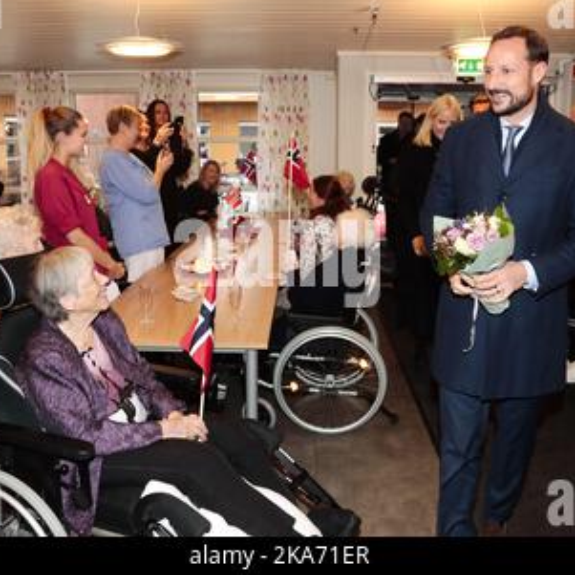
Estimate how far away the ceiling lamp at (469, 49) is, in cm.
472.5
